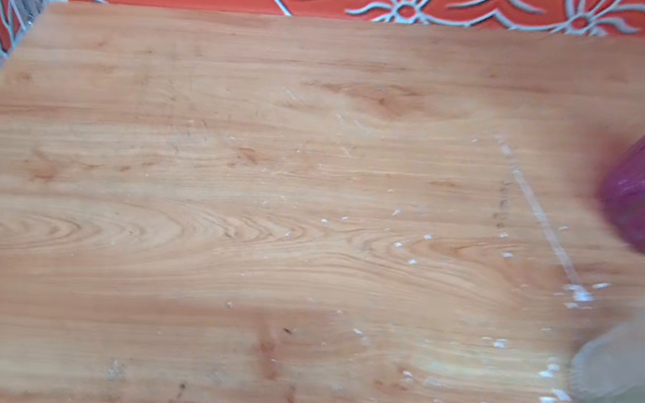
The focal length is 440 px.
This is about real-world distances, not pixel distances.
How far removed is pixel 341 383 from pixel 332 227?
12.0 cm

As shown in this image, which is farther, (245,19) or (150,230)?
(245,19)

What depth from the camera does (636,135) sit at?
1.573 ft

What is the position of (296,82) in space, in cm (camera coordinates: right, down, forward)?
(-3.0, -12.5, 48.9)

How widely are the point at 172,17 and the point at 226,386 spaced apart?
0.45 meters

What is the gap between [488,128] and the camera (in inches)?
18.38

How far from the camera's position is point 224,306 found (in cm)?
32.3

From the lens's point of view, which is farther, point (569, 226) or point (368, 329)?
point (569, 226)

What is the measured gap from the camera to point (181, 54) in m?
0.51

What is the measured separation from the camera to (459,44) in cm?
56.1

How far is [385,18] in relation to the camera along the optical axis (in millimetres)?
607

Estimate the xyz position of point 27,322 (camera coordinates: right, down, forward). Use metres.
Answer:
(-0.211, 0.081, 0.300)

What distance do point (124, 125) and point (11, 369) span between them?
0.752ft

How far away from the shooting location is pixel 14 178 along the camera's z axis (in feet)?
1.23

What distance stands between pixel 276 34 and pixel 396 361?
1.296 ft

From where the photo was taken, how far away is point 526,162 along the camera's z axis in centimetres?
44.1

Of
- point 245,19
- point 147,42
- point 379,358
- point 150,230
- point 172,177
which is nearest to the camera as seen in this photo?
point 379,358

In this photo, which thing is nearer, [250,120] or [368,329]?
[368,329]

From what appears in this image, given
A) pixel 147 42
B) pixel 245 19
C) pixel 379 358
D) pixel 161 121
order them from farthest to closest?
pixel 245 19 > pixel 147 42 > pixel 161 121 > pixel 379 358

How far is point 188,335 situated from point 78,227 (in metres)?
0.14

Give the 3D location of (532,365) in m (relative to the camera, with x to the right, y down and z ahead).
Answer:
(0.144, 0.106, 0.319)

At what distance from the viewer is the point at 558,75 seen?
0.54 metres

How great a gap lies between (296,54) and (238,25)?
0.10m
